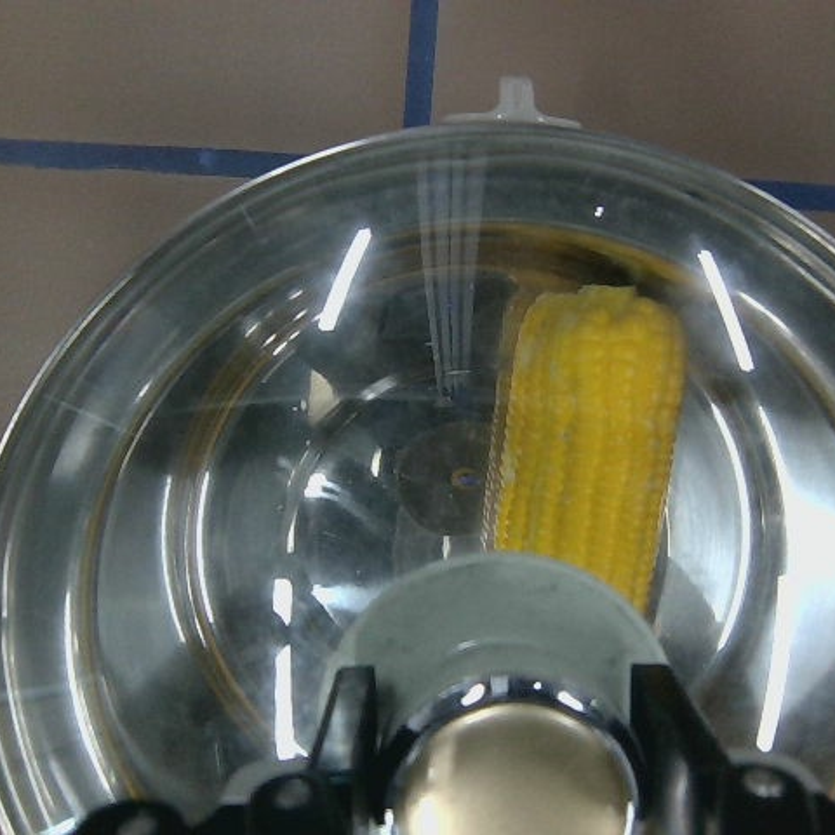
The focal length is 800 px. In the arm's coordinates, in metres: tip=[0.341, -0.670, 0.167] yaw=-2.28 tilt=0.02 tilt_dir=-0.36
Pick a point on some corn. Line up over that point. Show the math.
Corn: pixel (590, 387)
Going straight down, the gripper lands at: (503, 714)
Offset right in the picture ≈ 0.029 m
Offset up in the picture ≈ 0.062 m
Picture right, in the arm's axes = (cos(yaw), sin(yaw)) = (cos(-2.28), sin(-2.28)) = (-0.651, -0.759)
Picture up, in the arm's axes = (-sin(yaw), cos(yaw)) = (0.759, -0.651)
Move = offset right × picture right + offset up × picture up = 0.029 × (-0.651, -0.759) + 0.062 × (0.759, -0.651) = (0.028, -0.062) m
Goal = tip + move = (0.341, -0.670) + (0.028, -0.062) = (0.369, -0.732) m
Length of the move = √(0.028² + (-0.062)²) = 0.068 m
Already lined up (within 0.02 m)? 0.068 ≥ 0.02, so no
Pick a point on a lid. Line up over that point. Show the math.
Lid: pixel (247, 444)
Going straight down, the gripper lands at: (503, 714)
Offset right in the picture ≈ -0.075 m
Offset up in the picture ≈ 0.043 m
Picture right, in the arm's axes = (cos(yaw), sin(yaw)) = (cos(-2.28), sin(-2.28)) = (-0.651, -0.759)
Picture up, in the arm's axes = (-sin(yaw), cos(yaw)) = (0.759, -0.651)
Move = offset right × picture right + offset up × picture up = -0.075 × (-0.651, -0.759) + 0.043 × (0.759, -0.651) = (0.081, 0.029) m
Goal = tip + move = (0.341, -0.670) + (0.081, 0.029) = (0.422, -0.641) m
Length of the move = √(0.081² + 0.029²) = 0.086 m
Already lined up (within 0.02 m)? 0.086 ≥ 0.02, so no
